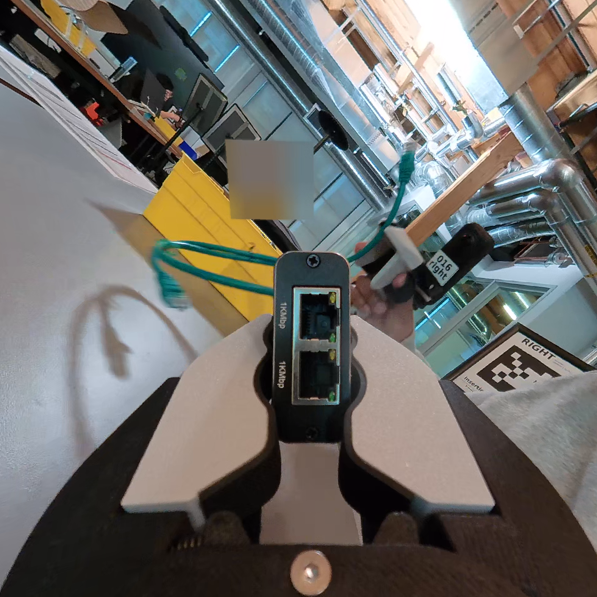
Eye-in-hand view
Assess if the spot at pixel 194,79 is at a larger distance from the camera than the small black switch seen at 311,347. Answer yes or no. Yes
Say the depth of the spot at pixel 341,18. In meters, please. Around 4.75 metres
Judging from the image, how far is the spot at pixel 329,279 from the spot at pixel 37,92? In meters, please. Around 0.70 metres
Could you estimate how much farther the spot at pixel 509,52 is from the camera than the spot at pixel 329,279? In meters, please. Around 2.29 metres
